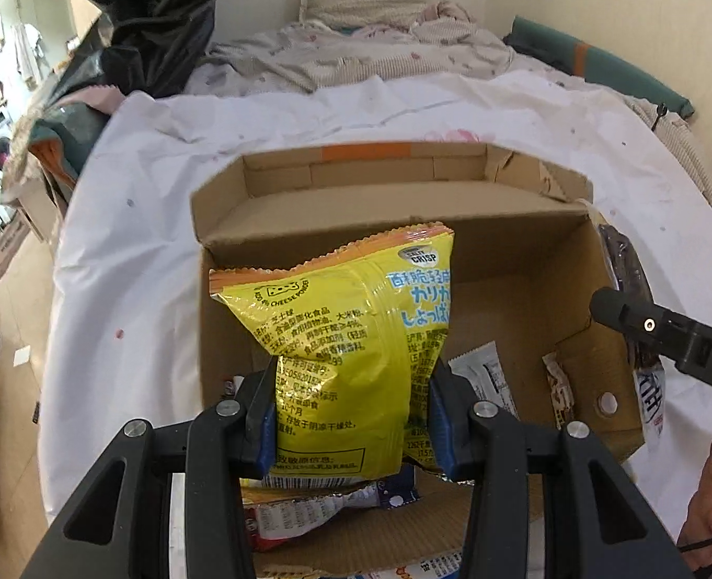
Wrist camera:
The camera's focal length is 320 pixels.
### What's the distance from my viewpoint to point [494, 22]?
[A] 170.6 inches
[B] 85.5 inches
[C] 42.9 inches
[C] 42.9 inches

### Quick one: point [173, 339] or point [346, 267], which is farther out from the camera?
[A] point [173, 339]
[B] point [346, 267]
[A] point [173, 339]

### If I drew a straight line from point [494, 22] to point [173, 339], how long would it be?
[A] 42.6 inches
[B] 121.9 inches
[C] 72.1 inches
[C] 72.1 inches

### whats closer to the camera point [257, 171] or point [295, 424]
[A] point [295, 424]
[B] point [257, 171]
[A] point [295, 424]

